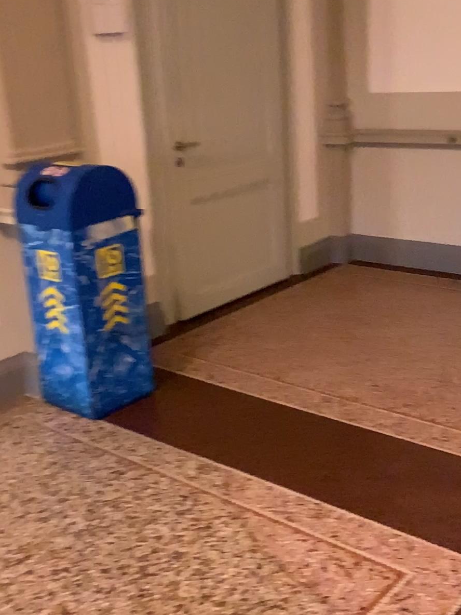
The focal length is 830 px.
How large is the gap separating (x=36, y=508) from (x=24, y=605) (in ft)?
1.76

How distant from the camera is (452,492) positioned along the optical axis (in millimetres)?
2841

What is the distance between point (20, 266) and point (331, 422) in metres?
1.46

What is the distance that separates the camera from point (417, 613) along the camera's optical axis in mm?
2272

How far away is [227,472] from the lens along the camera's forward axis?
3055mm

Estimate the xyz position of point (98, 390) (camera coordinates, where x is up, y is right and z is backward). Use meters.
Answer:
(-0.36, -0.57, -3.57)

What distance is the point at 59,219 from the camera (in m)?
3.39

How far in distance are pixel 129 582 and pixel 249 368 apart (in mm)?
1647

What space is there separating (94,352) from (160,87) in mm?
1616

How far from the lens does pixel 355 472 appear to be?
301 centimetres

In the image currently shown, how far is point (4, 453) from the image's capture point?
3311 millimetres

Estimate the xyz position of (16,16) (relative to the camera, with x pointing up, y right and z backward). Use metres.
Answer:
(1.27, -0.93, -3.59)

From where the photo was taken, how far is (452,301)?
4.73 m

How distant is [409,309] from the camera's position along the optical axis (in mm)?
4653

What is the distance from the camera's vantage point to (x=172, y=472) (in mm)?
3078

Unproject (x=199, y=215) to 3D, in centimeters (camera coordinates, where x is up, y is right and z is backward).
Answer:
(53, -18, -479)
